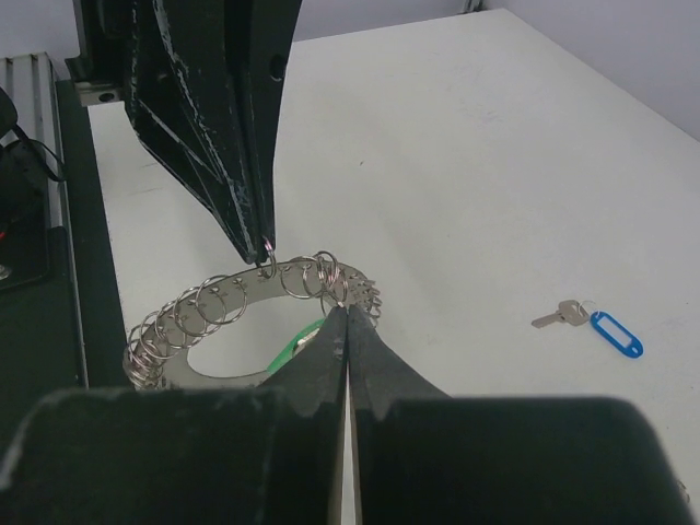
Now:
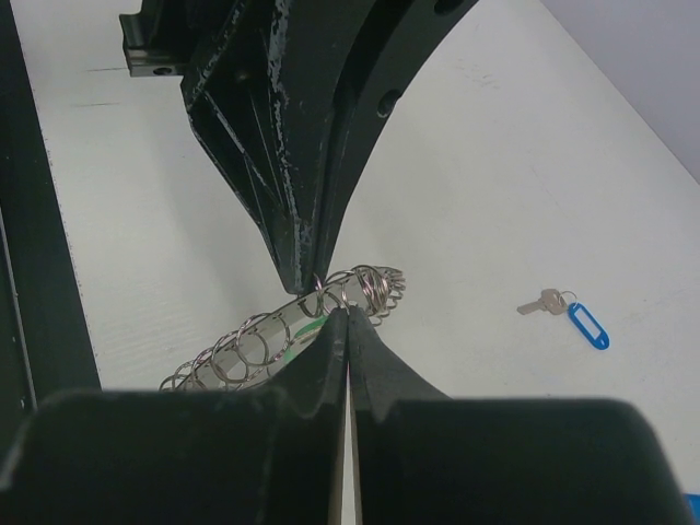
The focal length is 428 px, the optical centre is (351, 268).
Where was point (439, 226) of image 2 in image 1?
[445, 253]
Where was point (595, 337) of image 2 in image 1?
[625, 345]
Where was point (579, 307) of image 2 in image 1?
[603, 316]
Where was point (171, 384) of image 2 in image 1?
hidden
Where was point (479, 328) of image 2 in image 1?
[490, 345]
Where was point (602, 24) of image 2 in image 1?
[607, 45]
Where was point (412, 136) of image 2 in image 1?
[417, 176]
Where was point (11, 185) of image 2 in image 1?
[83, 260]
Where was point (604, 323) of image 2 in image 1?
[635, 330]
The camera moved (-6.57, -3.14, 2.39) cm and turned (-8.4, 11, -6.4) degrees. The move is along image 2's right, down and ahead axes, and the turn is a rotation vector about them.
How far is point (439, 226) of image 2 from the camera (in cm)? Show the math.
In image 1: (445, 253)
Lens distortion: small
Corrected for the turn = (445, 253) rotated by (8.4, -11, 6.4) degrees = (367, 196)
Disparity in x = 367 - 439 = -72 px
Pixels from centre = 367 - 351 = 16 px
Depth = (focal length * move right - pixels from centre * move ahead) / disparity = (428 * (-6.57) - 16 * 2.39) / (-72) = (-2811.96 - 38.24) / (-72) = -2850.2 / (-72) = 39.6 cm
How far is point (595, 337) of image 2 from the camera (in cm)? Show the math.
In image 1: (625, 345)
Lens distortion: small
Corrected for the turn = (625, 345) rotated by (8.4, -11, 6.4) degrees = (511, 300)
Disparity in x = 511 - 595 = -84 px
Pixels from centre = 511 - 351 = 160 px
Depth = (focal length * move right - pixels from centre * move ahead) / disparity = (428 * (-6.57) - 160 * 2.39) / (-84) = (-2811.96 - 382.4) / (-84) = -3194.36 / (-84) = 38.0 cm
